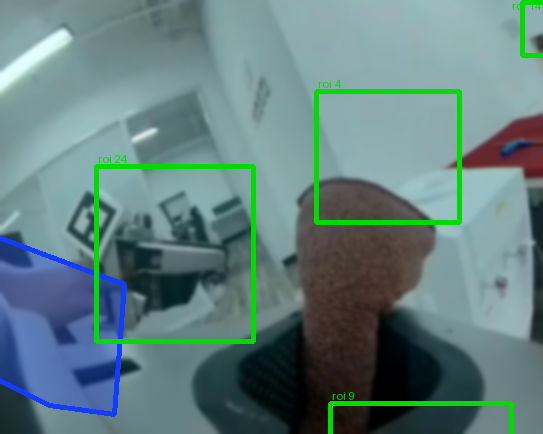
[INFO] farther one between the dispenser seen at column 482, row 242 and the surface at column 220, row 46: The surface at column 220, row 46.
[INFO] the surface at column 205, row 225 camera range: 3.671 m.
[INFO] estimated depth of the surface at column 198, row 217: 3.610 m.
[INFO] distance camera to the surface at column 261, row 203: 2.551 m.
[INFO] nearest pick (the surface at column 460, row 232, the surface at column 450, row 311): The surface at column 460, row 232.
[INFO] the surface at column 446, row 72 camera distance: 0.717 m.
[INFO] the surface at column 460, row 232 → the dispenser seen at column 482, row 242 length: 0.066 m.
